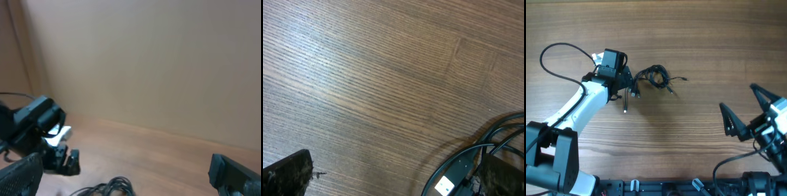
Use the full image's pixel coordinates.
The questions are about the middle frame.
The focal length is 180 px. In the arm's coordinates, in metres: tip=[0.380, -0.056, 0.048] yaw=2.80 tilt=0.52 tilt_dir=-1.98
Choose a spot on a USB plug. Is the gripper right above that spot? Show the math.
USB plug: pixel (449, 182)
Going straight down, the gripper lands at: (393, 141)
Offset right in the image ≈ 0.048 m
Offset up in the image ≈ -0.034 m
Image right, in the arm's axes = (cos(yaw), sin(yaw)) = (cos(2.80), sin(2.80)) = (-0.942, 0.335)
Image up, in the arm's axes = (-sin(yaw), cos(yaw)) = (-0.335, -0.942)
Move = offset right · image right + offset up · image up = 0.048 · (-0.942, 0.335) + (-0.034) · (-0.335, -0.942) = (-0.034, 0.048) m
Target = tip + move = (0.380, -0.056) + (-0.034, 0.048) = (0.346, -0.008) m
Distance to move = √((-0.034)² + 0.048²) = 0.059 m
Lined up (within 0.02 m)? 0.059 ≥ 0.02, so no
